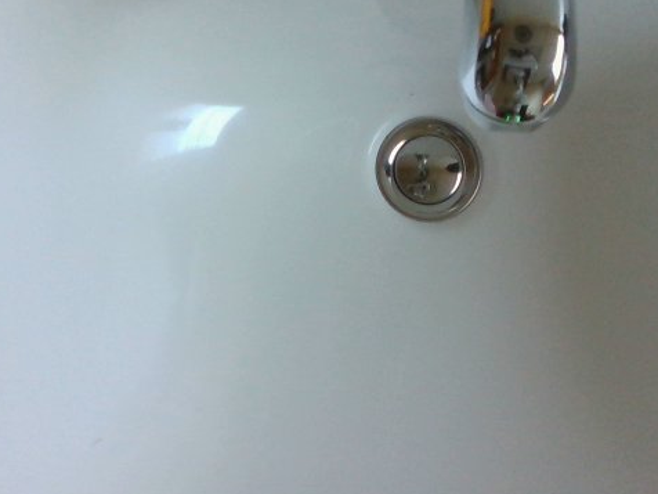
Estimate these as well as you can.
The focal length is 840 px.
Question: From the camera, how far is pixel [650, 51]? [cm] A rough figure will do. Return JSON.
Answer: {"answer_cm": 30}

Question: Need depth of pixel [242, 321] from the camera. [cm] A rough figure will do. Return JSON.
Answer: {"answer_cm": 31}

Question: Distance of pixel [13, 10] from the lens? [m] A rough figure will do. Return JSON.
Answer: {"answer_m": 0.29}

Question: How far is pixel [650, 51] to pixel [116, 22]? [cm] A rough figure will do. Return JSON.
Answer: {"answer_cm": 19}

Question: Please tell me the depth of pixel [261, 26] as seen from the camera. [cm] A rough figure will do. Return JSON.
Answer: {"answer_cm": 29}

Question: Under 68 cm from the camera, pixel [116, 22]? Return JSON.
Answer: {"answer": true}

